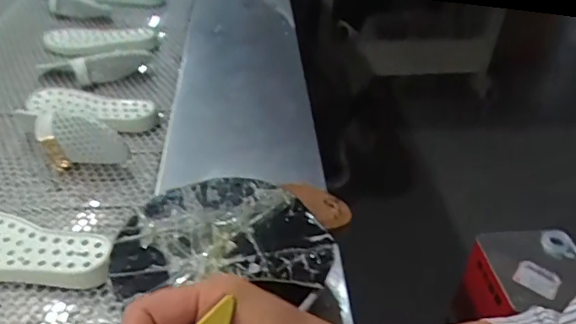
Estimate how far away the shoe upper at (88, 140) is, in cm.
78.0
